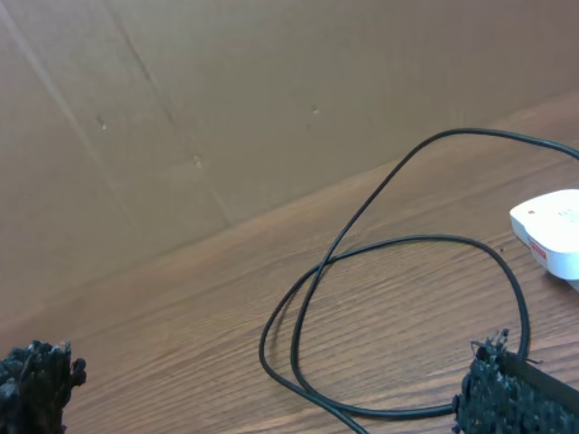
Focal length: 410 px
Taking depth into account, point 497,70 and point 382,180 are 21.3 centimeters apart.
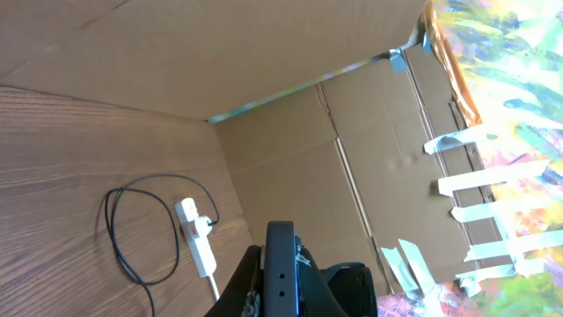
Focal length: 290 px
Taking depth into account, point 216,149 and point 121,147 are 47.0 centimeters apart.
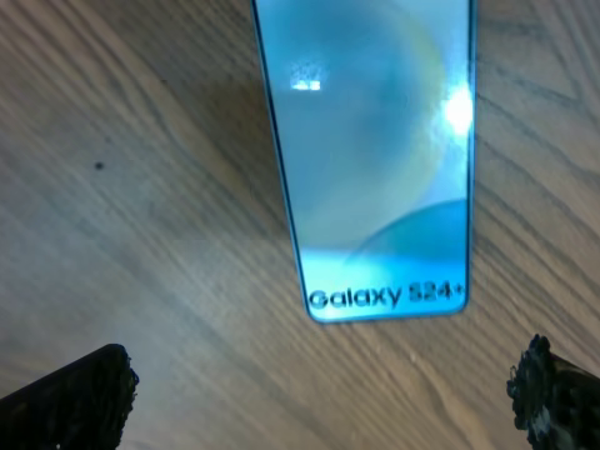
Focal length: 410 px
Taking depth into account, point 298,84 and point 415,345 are 13.7 centimeters apart.
